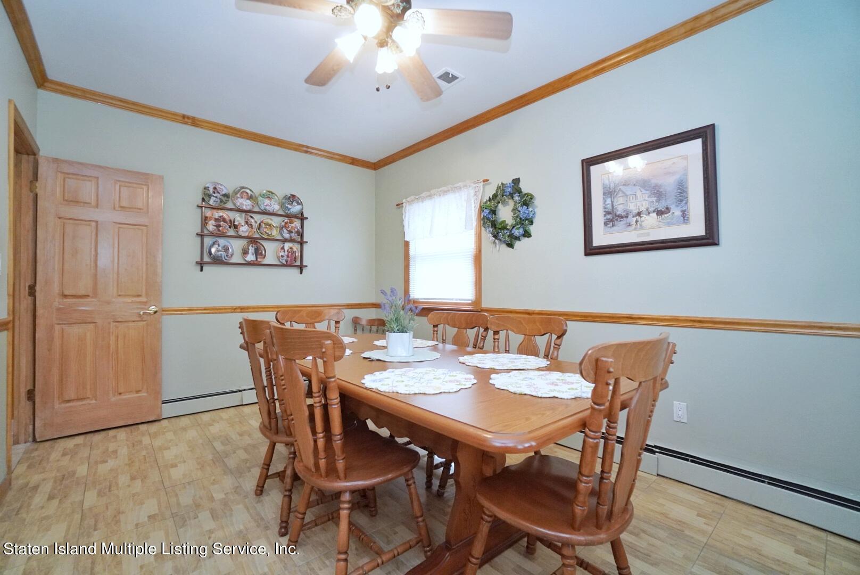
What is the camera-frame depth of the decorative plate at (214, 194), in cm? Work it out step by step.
Opposite edges: (202, 194), (230, 194)
Physical span across the line of sight: about 25.7 cm
Apparent span = 230 - 202 = 28 px
Focal length: about 360 px
Depth = focal length * physical span / apparent span = 360 * 25.7 / 28 = 330.4 cm
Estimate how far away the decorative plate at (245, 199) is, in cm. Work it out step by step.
Opposite edges: (231, 198), (256, 198)
Physical span across the line of sight: about 24.2 cm
Apparent span = 256 - 231 = 25 px
Depth = focal length * physical span / apparent span = 360 * 24.2 / 25 = 348.5 cm
